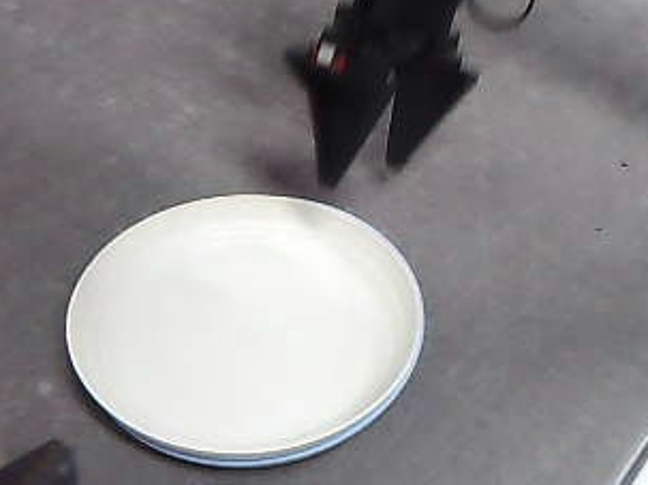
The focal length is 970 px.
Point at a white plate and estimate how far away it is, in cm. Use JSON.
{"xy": [244, 330], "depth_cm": 59.6}
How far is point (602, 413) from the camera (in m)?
0.58
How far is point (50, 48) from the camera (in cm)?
76.8
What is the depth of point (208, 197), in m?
0.67
